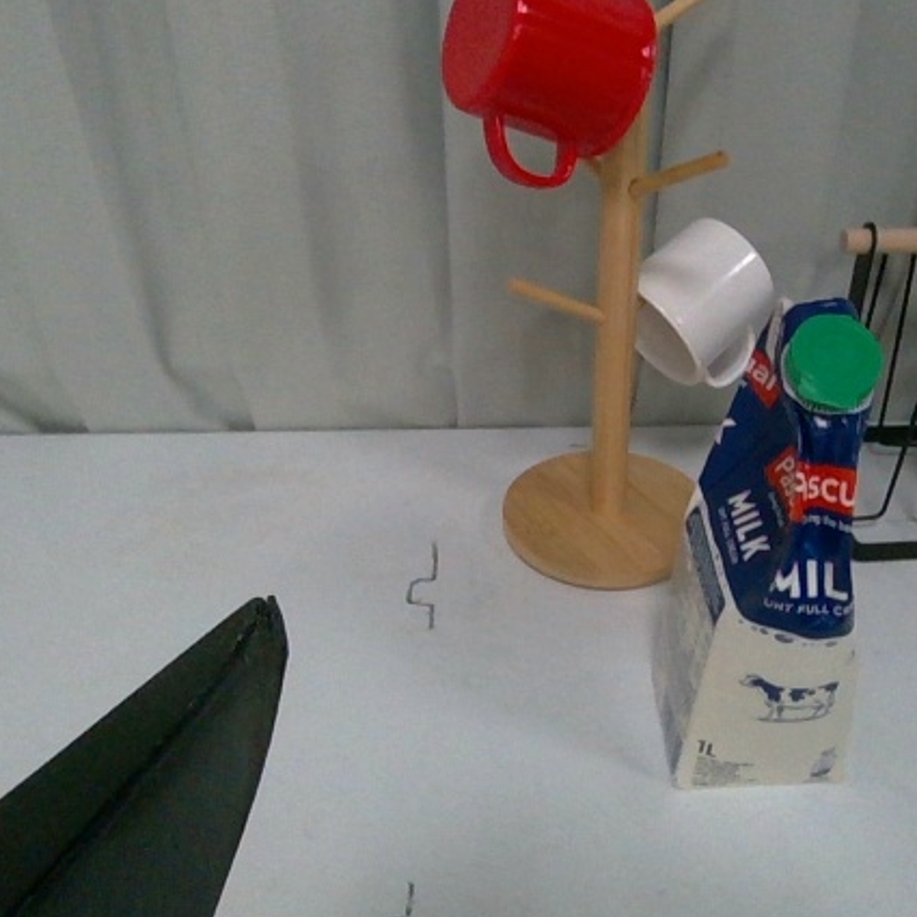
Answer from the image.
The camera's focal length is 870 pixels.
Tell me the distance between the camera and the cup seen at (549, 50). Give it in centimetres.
33.3 cm.
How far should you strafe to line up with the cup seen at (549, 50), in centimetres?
Left: 0.5 cm.
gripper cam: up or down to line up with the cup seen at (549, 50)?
Up.
